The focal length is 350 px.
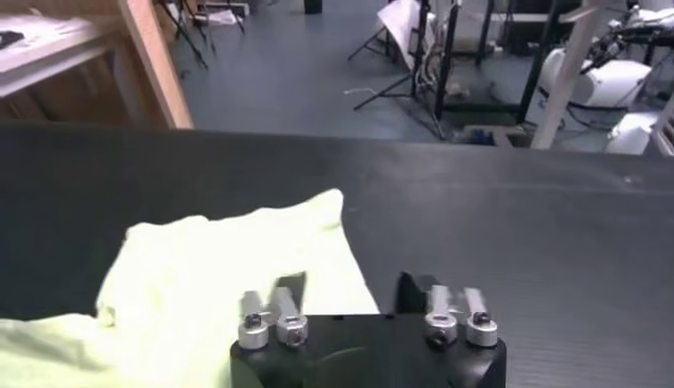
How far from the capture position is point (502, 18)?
3.272m

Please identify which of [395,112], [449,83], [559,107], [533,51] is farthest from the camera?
[533,51]

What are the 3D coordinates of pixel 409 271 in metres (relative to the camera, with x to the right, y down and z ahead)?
(0.047, 0.048, 0.233)

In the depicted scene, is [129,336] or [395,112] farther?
[395,112]

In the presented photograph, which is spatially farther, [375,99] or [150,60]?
[375,99]

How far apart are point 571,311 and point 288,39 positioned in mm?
3892

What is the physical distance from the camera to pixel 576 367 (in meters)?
0.182

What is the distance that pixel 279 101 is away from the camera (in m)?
2.418

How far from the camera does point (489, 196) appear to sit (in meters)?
0.291

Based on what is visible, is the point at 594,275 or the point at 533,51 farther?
the point at 533,51

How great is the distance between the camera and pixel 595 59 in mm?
1429

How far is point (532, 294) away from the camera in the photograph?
21.7 cm

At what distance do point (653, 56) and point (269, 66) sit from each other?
2750 millimetres

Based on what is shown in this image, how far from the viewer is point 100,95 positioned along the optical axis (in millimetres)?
947

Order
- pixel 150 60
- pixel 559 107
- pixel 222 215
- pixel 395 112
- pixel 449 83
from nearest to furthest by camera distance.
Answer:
pixel 222 215
pixel 150 60
pixel 559 107
pixel 395 112
pixel 449 83

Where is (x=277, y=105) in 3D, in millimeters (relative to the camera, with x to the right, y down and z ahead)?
(-416, -638, 2357)

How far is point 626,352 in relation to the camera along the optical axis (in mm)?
188

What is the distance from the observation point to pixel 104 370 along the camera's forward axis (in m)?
0.213

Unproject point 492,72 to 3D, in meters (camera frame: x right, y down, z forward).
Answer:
(1.217, -1.009, 2.727)

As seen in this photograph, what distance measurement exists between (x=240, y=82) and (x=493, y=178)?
2.715m

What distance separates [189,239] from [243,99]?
2.411 metres

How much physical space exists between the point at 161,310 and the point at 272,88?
2584 millimetres

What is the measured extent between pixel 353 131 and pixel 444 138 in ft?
1.698
